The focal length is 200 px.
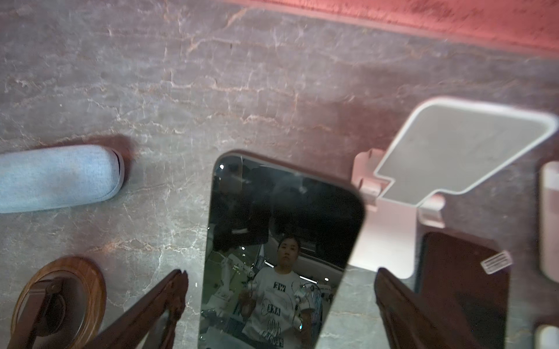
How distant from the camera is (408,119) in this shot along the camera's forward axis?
112 mm

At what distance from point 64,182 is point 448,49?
0.473m

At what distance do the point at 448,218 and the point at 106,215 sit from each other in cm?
37.2

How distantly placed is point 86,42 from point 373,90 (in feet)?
1.380

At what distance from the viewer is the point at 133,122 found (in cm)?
25.5

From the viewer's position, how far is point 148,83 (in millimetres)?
269

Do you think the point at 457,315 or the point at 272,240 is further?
the point at 457,315

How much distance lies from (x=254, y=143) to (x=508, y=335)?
0.958 ft

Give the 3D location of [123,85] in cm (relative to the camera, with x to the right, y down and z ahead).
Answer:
(-21.0, -10.8, 27.1)

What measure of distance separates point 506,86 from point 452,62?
63 mm

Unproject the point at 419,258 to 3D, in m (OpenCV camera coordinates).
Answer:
(0.140, 0.083, 0.193)

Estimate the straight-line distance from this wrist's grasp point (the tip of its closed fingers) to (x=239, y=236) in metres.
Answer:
0.026

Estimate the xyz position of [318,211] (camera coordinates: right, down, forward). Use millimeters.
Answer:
(18, 17, 85)

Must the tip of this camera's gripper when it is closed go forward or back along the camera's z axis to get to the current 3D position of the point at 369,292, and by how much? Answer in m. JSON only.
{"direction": "forward", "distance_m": 0.095}

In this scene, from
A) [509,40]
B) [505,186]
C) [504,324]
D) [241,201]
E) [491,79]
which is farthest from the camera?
[509,40]

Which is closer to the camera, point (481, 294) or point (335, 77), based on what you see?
point (481, 294)

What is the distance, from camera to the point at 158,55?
0.280m

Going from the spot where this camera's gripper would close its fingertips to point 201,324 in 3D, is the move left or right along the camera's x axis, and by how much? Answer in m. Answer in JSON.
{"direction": "left", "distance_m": 0.048}

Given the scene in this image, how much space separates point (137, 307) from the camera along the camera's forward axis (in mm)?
73

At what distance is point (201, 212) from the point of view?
22.0 cm

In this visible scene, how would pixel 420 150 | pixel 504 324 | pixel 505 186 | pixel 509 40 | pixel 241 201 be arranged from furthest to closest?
pixel 509 40
pixel 505 186
pixel 504 324
pixel 420 150
pixel 241 201

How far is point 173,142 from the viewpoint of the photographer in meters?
0.244

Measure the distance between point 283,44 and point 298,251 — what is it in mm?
266

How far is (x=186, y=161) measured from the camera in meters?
0.236

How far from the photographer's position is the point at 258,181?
8.8 centimetres

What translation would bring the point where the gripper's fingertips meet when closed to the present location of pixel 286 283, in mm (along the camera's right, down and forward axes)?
(7, 4, 6)
